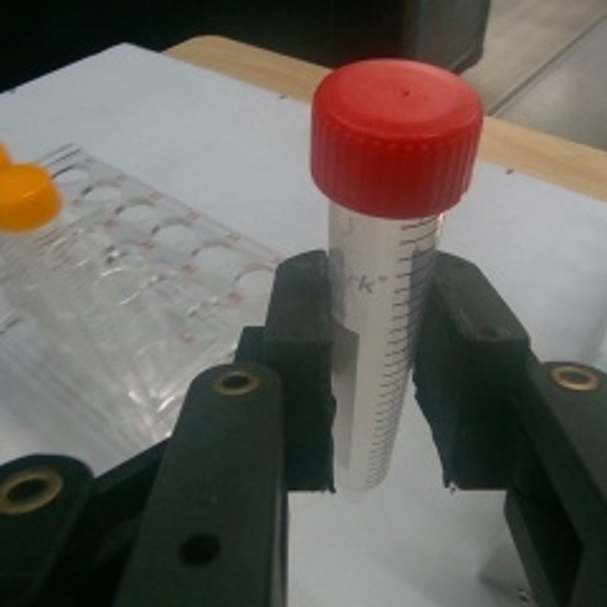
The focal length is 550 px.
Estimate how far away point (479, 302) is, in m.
0.085
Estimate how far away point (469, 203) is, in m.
0.355
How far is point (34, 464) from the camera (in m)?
0.061
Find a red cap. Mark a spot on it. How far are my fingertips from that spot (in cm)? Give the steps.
Where the fingertips would meet: pixel (376, 335), depth ≈ 11.2 cm
Red cap: pixel (395, 110), depth ≈ 6.2 cm
Forward = object depth - fingertip depth = 6.2 - 11.2 = -5.0 cm
Right of the fingertips ≈ -0.2 cm
Down from the fingertips ≈ -2.8 cm
Distance = √(forward² + right² + down²) = √((-5.0)² + (-0.2)² + (-2.8)²) = 5.7 cm
